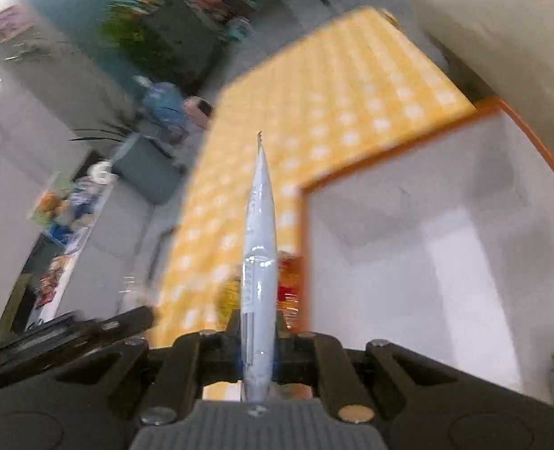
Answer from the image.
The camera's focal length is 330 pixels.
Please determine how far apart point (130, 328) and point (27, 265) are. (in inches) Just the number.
67.3

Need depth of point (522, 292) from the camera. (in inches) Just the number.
9.3

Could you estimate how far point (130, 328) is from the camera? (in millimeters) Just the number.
203

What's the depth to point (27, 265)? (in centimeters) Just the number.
140.9

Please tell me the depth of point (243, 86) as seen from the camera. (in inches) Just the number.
39.0

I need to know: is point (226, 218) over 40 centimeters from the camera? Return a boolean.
True

